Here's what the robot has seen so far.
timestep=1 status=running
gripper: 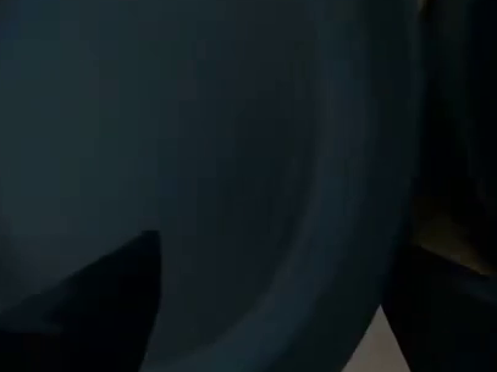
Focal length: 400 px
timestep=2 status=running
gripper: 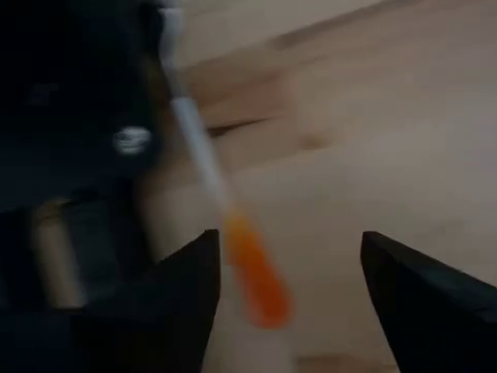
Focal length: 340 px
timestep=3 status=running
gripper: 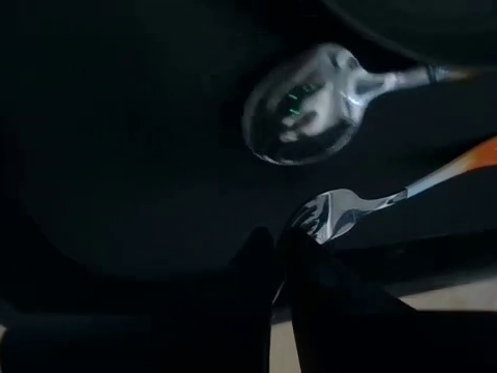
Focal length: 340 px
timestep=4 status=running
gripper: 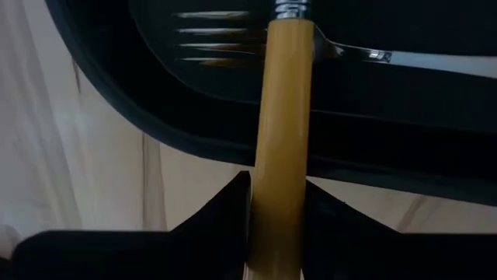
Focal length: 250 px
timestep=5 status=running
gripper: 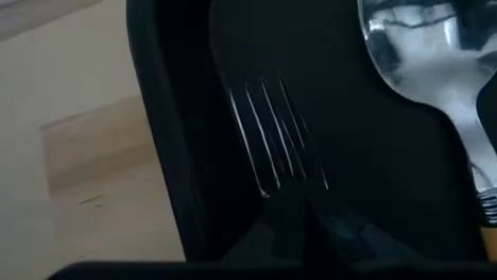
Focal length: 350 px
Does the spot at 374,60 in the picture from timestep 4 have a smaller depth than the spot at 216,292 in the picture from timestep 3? no
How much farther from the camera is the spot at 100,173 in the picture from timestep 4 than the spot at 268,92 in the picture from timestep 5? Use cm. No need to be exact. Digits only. 4
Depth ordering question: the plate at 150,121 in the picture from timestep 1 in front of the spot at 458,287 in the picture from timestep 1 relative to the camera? no
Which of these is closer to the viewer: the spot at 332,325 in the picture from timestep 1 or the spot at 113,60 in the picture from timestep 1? spot at 332,325 in the picture from timestep 1
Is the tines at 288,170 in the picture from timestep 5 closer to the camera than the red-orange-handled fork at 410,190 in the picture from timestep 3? yes
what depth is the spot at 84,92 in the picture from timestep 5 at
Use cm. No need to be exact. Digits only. 15
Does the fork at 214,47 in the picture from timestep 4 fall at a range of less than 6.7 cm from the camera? no
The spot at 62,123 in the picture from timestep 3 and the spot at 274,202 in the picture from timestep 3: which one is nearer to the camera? spot at 62,123 in the picture from timestep 3
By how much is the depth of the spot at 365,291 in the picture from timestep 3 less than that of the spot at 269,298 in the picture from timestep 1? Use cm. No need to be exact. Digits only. 6
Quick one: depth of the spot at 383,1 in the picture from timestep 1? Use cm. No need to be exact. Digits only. 10
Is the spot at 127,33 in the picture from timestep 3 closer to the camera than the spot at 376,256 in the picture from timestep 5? no
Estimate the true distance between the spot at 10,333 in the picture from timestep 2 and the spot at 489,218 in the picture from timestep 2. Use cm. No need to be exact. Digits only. 16
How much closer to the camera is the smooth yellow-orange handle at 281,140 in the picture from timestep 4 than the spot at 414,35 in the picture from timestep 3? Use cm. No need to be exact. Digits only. 4
